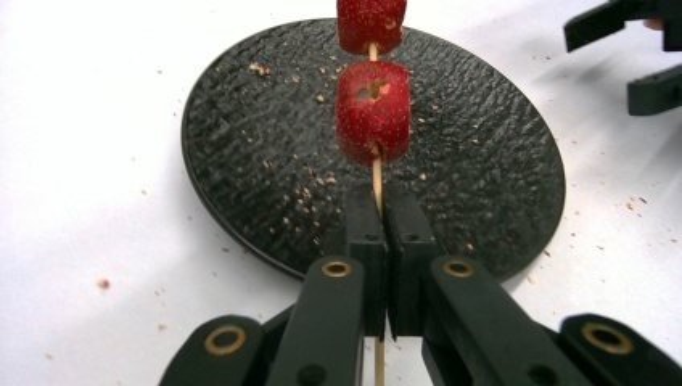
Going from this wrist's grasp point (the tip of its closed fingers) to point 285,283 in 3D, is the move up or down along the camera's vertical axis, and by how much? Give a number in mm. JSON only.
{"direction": "down", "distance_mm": 33}

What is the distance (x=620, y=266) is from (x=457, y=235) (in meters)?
0.10

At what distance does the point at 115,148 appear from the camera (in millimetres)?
187

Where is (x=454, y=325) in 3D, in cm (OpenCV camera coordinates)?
(2.0, 2.3, 6.0)

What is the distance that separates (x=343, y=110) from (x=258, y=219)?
76 millimetres

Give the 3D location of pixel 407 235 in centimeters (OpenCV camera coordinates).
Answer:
(1.5, 0.9, 7.8)

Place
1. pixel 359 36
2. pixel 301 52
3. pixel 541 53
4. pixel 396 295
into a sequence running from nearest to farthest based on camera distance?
pixel 396 295 → pixel 359 36 → pixel 301 52 → pixel 541 53

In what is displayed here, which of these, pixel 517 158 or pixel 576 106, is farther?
pixel 576 106

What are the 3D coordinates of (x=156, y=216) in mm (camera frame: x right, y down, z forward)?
(-89, 11, 167)

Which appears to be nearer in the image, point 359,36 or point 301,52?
point 359,36

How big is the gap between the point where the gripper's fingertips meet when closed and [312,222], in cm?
5.3

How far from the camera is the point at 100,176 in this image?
0.577 feet

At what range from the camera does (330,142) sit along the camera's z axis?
0.20m

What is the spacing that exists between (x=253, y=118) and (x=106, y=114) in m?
0.09

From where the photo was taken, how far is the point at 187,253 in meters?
0.16

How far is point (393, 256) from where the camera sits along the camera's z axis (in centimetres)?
8.1

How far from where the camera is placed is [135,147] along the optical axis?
7.46 inches

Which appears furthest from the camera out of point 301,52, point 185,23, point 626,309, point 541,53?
point 541,53

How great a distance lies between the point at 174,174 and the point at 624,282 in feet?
0.80

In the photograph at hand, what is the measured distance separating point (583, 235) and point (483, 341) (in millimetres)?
184

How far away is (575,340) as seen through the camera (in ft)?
0.18

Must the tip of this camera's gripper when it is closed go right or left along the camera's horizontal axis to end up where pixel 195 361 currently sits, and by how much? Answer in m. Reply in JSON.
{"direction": "left", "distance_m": 0.032}

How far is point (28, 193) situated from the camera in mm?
165

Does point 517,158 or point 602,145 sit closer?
point 517,158

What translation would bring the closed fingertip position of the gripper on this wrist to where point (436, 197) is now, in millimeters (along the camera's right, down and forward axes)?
(41, -6, 71)

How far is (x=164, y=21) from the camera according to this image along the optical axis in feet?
0.85

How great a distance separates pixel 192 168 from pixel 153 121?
0.07 metres
